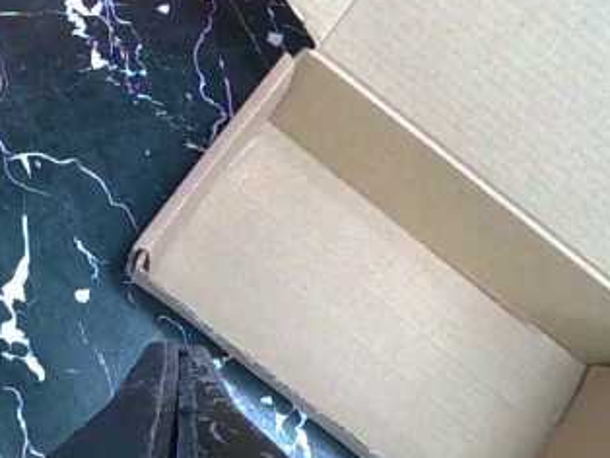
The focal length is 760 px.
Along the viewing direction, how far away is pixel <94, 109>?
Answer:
30.2 cm.
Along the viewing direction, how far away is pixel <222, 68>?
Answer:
32.0 cm.
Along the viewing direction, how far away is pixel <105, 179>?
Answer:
29.7 cm.
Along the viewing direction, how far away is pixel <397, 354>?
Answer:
31.3 cm.
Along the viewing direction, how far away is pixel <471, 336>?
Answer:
32.3 cm.
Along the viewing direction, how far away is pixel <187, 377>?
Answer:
11.9 cm.
